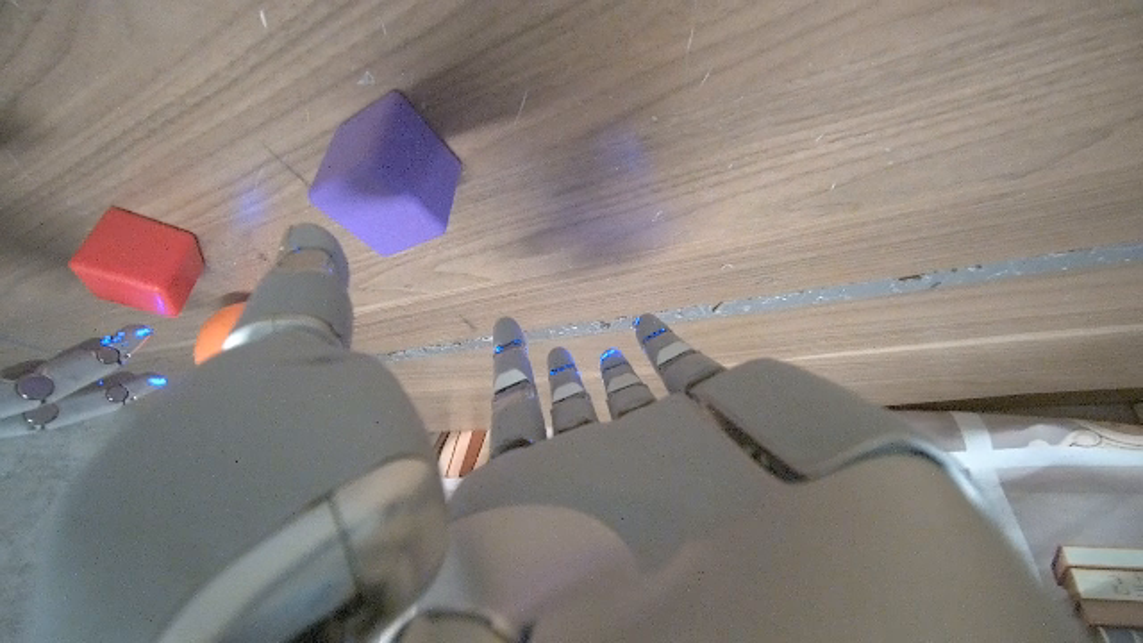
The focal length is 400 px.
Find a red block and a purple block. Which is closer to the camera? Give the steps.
Red block: pixel (136, 261), depth ≈ 23.3 cm
Purple block: pixel (383, 188), depth ≈ 15.5 cm
Comparison: 15.5 < 23.3
Closer: purple block
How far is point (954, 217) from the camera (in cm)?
19.9
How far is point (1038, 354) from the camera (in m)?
0.305
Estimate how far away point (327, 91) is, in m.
0.166
